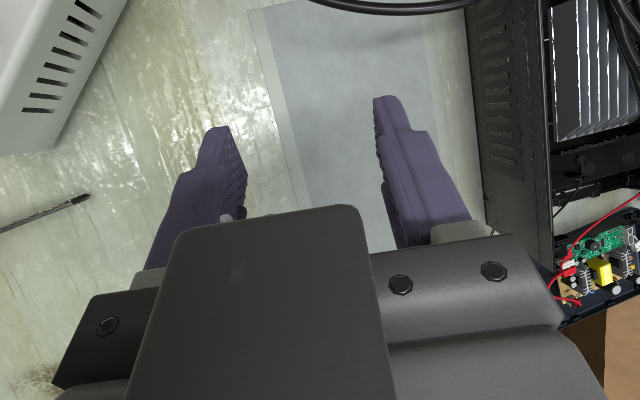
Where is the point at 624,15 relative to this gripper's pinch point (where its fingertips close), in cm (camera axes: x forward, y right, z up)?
(8.8, 21.7, 10.1)

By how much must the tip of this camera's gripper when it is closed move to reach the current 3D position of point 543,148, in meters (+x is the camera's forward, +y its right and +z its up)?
(0.110, 0.175, 0.012)

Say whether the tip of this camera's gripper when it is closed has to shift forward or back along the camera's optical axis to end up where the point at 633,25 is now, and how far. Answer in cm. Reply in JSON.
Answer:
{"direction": "forward", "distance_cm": 9.0}

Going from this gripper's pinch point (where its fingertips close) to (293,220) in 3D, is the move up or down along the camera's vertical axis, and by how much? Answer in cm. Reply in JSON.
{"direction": "down", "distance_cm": 3.0}

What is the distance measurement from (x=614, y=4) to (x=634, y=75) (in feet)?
0.197

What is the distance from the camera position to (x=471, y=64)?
14.19 inches

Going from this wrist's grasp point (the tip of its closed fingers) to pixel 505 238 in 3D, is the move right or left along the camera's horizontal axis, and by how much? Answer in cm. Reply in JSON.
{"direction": "right", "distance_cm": 4.4}

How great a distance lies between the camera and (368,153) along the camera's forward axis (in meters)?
0.368

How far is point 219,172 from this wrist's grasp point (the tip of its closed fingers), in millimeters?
46

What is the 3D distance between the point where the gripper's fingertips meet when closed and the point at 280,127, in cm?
20.1

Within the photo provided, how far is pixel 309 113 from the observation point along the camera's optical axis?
0.350 meters

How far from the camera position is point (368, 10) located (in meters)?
0.204

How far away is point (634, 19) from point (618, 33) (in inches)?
0.45

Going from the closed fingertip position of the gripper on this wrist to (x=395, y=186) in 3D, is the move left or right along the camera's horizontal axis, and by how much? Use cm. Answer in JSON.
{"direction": "right", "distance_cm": 2.9}

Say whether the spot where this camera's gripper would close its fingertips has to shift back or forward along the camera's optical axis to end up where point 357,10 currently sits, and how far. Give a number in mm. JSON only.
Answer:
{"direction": "forward", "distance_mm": 49}

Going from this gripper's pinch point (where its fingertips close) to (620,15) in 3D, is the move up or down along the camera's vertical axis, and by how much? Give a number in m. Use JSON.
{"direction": "up", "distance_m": 0.102}

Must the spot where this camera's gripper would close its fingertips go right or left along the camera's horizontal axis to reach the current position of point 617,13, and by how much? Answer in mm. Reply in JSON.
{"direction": "right", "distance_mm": 214}

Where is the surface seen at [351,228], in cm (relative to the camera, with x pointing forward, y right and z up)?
(5.3, 0.5, -0.4)

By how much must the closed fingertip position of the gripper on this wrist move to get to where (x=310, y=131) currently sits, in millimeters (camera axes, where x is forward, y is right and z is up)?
(198, -3, 42)
